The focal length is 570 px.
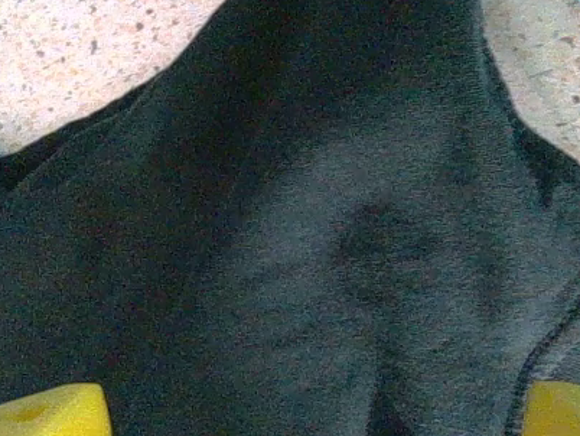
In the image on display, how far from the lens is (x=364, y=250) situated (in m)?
0.14

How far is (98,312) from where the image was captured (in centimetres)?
18.9

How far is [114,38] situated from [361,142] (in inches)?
4.73

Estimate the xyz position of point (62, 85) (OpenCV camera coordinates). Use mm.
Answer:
(-86, -50, 215)

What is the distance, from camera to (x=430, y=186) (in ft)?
0.44

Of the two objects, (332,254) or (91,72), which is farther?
(91,72)

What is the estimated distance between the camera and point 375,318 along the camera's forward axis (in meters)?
0.15

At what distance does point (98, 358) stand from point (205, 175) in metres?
0.07

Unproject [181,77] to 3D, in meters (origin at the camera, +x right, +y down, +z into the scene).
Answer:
(-0.031, -0.040, 0.162)

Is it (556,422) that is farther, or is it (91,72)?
(91,72)

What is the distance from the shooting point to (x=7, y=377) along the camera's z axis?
0.20 meters

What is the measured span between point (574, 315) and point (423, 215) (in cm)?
5.0

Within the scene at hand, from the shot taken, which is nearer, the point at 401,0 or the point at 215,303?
the point at 401,0

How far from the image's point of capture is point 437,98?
4.95 inches

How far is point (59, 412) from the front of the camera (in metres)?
0.08

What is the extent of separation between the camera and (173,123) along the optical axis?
16.5 cm

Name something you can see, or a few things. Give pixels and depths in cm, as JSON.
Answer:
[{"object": "shirt", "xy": [334, 241], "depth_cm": 14.6}]

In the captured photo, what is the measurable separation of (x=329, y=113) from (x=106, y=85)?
0.365 feet
